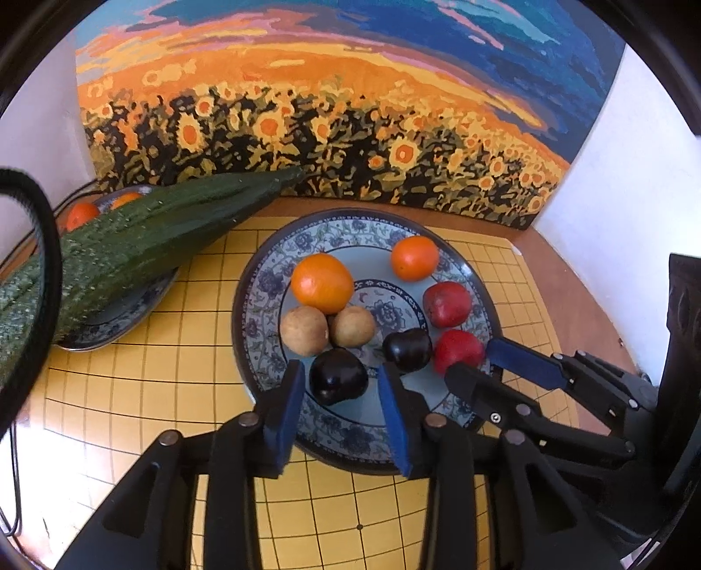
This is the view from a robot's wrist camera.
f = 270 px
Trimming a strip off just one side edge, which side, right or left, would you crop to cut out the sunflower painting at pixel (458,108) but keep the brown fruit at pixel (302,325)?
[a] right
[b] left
[a]
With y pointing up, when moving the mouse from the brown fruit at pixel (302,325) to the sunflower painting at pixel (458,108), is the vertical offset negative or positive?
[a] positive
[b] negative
[a]
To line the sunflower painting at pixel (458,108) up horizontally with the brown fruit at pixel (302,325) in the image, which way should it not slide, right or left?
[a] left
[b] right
[b]
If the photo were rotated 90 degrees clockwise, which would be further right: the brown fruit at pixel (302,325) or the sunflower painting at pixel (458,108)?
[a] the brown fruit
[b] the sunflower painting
[b]
